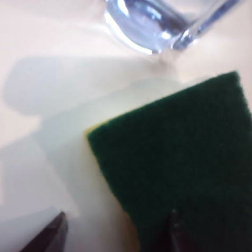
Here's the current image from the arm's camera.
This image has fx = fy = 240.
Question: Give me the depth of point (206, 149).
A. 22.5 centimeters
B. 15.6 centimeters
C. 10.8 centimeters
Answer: C

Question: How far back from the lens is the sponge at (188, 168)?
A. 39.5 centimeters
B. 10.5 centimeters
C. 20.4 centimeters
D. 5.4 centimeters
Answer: B

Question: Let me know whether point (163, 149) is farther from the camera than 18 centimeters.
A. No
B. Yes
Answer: A

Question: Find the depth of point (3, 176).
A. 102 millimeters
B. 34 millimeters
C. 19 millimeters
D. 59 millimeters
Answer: A

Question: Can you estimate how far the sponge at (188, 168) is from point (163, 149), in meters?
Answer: 0.015 meters

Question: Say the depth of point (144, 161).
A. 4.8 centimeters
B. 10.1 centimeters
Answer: B

